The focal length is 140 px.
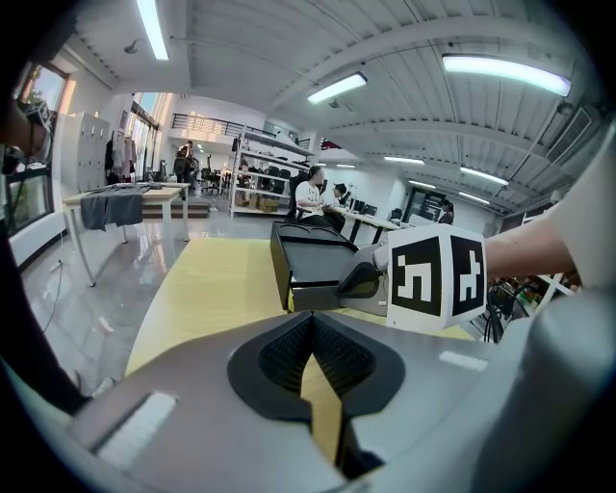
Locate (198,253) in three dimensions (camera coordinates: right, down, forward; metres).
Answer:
(-0.861, 0.091, 0.929)

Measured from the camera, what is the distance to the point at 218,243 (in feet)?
3.761

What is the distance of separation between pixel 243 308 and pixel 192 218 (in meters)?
9.158

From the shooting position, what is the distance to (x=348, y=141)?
1159.0cm

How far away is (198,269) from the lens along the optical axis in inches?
31.10

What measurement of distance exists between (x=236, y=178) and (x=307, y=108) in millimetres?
6838

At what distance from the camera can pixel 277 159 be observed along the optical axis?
8.222 metres

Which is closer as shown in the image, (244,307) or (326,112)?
(244,307)

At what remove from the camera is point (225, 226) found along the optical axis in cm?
686.7

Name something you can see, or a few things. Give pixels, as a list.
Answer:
- drawer (314, 289)

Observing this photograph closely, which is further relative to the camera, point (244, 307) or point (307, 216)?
point (307, 216)

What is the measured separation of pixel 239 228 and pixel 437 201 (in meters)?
18.953

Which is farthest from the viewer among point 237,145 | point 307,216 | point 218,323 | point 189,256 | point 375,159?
point 375,159

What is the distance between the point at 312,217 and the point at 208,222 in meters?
5.731

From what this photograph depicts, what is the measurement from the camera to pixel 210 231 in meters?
6.011

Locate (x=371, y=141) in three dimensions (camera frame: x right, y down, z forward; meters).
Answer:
(4.949, -8.561, 10.386)

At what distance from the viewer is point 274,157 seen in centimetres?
809.5

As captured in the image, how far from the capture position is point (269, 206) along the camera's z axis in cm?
942.6
